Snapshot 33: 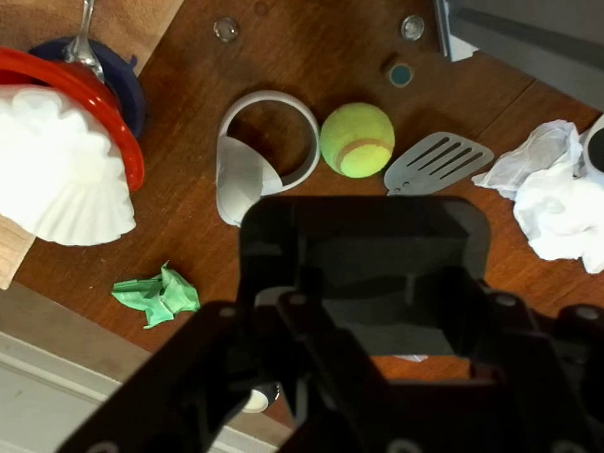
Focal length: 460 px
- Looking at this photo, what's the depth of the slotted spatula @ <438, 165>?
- 42.5 cm
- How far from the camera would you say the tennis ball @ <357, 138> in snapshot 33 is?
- 36.4 cm
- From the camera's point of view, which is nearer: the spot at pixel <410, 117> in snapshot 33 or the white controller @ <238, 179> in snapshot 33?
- The white controller @ <238, 179> in snapshot 33
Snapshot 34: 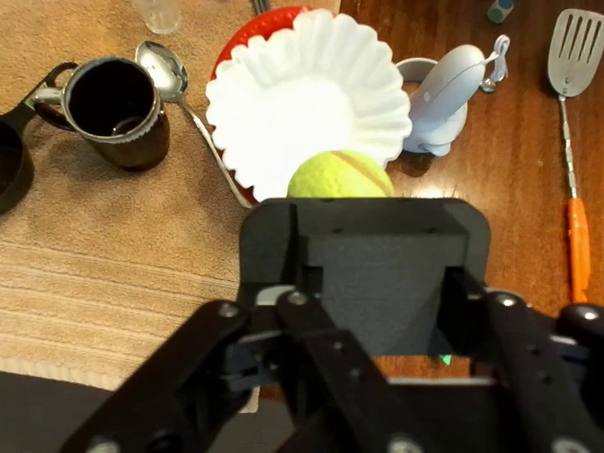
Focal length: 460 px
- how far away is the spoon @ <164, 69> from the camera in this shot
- 44.3 cm
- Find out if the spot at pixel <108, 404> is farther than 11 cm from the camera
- No
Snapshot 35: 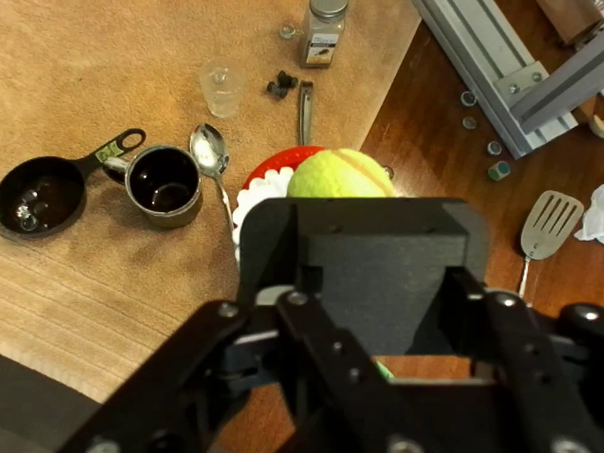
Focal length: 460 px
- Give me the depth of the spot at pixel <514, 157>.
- 62.6 cm
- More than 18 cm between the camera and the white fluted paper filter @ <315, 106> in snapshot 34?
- Yes
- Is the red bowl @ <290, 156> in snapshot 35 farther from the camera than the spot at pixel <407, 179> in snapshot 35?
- No
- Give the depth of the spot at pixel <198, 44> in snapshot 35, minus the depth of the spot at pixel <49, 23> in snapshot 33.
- 20.7 cm
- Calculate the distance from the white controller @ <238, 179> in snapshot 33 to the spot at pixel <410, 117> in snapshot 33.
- 17.4 cm
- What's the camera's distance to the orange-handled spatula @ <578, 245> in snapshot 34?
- 44.9 cm
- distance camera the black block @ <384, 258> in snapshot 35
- 14.6 cm
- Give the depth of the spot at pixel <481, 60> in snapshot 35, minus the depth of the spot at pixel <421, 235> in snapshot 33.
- 45.8 cm
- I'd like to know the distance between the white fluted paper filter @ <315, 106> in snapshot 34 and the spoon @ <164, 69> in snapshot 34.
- 16.3 cm
